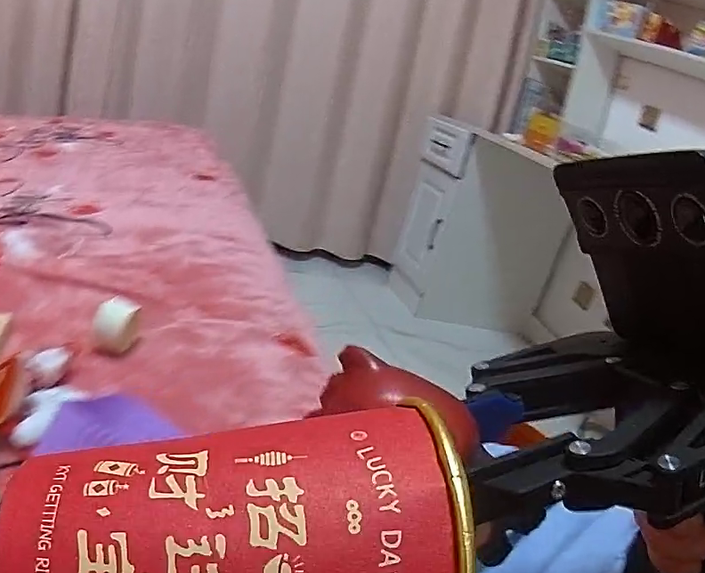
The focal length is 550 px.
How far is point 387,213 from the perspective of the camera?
7.503 ft

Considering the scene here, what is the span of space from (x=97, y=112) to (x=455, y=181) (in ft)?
3.98

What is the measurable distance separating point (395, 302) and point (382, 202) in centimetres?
43.0

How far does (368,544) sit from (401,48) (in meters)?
2.17

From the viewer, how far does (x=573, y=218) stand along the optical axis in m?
0.23

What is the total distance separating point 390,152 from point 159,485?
2.18 metres

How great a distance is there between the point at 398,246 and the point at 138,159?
4.319 ft

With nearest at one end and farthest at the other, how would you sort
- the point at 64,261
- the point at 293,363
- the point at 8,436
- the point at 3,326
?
1. the point at 8,436
2. the point at 3,326
3. the point at 293,363
4. the point at 64,261

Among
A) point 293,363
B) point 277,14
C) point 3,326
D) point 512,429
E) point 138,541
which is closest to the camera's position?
point 138,541

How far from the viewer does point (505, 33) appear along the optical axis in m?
2.06

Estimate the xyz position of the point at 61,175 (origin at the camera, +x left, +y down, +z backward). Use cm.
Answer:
(49.4, -22.0, -86.6)

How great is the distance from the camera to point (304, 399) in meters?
0.44

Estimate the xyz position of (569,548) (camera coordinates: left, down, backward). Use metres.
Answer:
(-0.159, 0.165, -0.326)

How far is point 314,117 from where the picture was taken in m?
2.02

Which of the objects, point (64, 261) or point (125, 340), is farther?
point (64, 261)

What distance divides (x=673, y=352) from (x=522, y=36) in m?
2.26

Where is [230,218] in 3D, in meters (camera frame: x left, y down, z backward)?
(0.179, -0.105, -0.811)

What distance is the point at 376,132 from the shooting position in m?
2.12

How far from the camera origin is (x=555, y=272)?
2.16m

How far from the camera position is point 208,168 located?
3.537ft

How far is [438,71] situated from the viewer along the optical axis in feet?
6.86

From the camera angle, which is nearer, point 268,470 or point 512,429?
point 268,470
